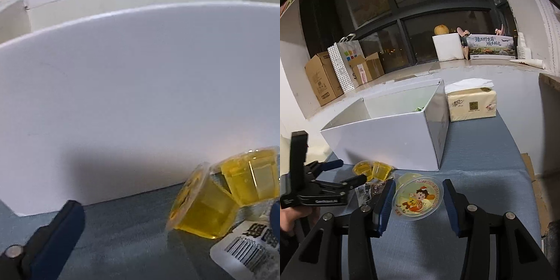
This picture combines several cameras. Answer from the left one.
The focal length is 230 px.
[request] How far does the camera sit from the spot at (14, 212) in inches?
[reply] 6.0 in
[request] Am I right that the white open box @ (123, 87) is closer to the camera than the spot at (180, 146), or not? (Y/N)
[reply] Y
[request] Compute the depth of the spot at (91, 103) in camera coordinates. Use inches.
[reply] 3.8 in
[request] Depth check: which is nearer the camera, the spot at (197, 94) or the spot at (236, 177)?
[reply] the spot at (197, 94)
